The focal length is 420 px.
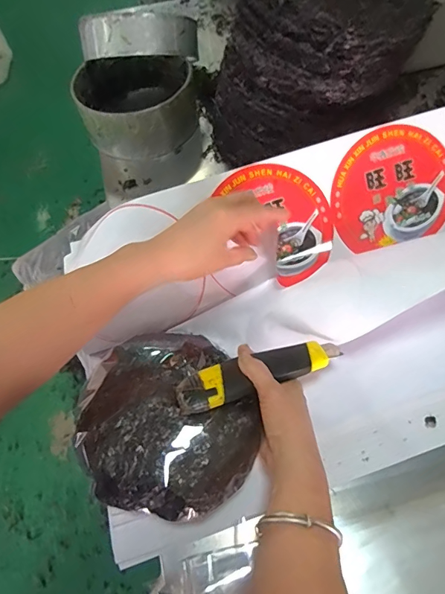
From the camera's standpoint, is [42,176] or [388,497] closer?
[388,497]

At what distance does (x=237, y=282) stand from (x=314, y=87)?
22.7cm

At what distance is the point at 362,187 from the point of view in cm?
45.1

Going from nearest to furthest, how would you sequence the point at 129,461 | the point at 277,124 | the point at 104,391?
1. the point at 129,461
2. the point at 104,391
3. the point at 277,124

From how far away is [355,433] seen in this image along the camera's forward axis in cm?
40.5

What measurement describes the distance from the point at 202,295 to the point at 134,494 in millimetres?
202

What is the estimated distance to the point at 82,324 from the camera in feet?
1.10

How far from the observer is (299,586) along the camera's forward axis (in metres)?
0.25

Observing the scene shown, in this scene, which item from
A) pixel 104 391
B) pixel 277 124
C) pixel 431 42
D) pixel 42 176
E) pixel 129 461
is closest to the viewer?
pixel 129 461

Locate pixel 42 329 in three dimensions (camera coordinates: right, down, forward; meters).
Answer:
(-0.137, 0.025, 0.319)

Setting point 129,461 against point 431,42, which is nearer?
point 129,461

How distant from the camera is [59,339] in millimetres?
327

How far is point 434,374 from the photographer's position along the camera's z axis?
16.79 inches

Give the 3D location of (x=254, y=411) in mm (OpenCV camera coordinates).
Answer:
(28, 102, 376)

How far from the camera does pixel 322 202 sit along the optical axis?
1.480ft

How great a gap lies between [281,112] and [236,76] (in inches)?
2.79

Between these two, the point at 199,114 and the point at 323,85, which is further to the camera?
the point at 199,114

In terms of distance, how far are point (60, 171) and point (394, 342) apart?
152.7 centimetres

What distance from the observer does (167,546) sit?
36.9cm

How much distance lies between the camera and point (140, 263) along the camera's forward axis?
0.35 m

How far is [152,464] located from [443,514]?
253 mm

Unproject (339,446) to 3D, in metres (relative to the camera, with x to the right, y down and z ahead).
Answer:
(0.112, 0.143, 0.402)

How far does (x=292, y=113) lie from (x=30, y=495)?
0.99m
